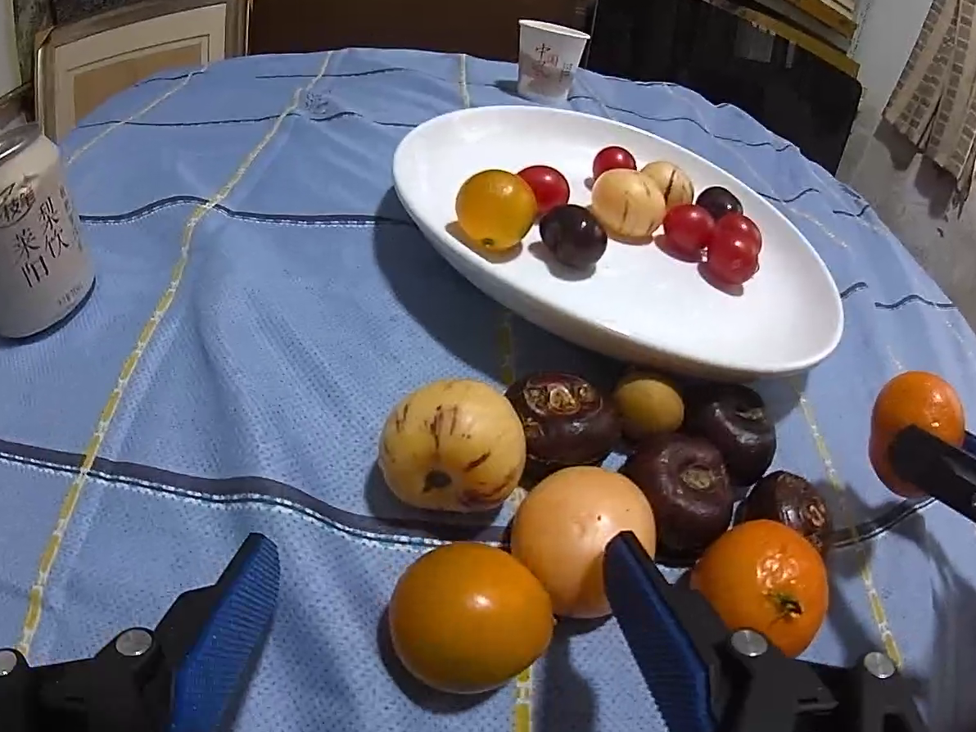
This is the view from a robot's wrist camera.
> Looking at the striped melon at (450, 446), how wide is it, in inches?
1.6 in
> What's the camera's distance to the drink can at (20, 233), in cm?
14.6 cm
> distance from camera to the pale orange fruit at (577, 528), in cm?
12.6 cm
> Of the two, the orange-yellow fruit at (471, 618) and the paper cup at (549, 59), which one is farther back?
The paper cup
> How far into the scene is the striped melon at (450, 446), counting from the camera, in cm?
13.0 cm
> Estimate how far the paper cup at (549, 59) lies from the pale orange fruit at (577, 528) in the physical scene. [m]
0.468 m
